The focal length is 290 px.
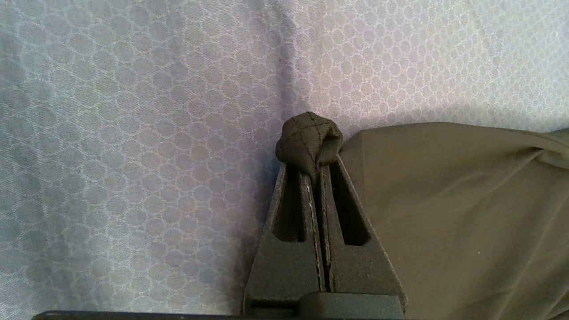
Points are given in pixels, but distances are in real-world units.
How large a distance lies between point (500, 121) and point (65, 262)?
0.252 m

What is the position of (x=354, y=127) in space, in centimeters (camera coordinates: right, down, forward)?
(3.7, -2.0, 15.4)

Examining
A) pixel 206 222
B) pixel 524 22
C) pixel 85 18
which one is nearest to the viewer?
pixel 85 18

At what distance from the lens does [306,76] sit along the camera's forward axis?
137 mm

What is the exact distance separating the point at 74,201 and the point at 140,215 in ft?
0.077

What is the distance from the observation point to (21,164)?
0.326 feet

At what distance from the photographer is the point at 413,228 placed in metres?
0.171

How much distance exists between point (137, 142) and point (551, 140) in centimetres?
25.9

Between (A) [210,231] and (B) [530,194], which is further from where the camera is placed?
(B) [530,194]

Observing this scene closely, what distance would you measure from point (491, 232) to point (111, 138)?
0.772 feet

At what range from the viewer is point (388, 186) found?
0.160m

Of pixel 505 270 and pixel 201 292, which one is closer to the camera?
pixel 201 292

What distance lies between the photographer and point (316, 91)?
0.461ft

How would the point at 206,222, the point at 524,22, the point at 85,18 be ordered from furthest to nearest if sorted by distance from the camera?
the point at 524,22 > the point at 206,222 > the point at 85,18

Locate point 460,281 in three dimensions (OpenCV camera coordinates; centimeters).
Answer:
(11.7, 7.8, 19.2)

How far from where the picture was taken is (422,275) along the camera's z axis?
0.178m

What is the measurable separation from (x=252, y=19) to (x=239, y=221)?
0.089 m

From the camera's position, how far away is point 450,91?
17.5 centimetres

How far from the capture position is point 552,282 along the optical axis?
0.739ft

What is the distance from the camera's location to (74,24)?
10.1cm

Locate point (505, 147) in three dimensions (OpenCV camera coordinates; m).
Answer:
(0.144, -0.011, 0.188)

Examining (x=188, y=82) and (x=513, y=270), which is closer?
(x=188, y=82)

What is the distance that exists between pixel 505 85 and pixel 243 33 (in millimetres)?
178
